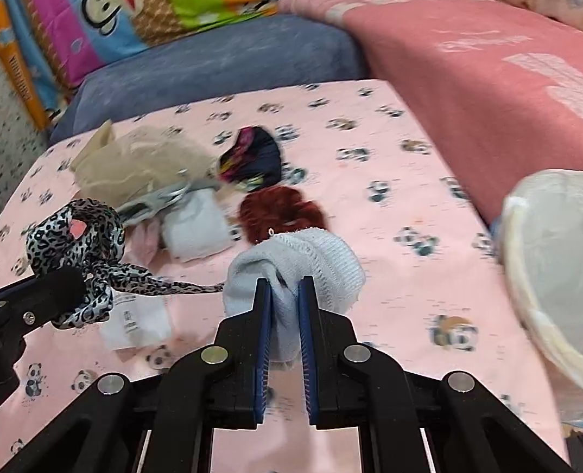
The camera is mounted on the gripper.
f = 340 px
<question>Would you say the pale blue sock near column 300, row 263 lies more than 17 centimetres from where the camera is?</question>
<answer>no</answer>
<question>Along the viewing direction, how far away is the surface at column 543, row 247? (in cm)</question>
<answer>35.0</answer>
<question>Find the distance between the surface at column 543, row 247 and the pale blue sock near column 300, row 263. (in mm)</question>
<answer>392</answer>
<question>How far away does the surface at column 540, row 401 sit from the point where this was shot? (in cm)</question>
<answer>16.8</answer>
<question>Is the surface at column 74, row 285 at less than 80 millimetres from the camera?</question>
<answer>no</answer>
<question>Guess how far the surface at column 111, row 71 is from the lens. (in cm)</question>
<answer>75.3</answer>
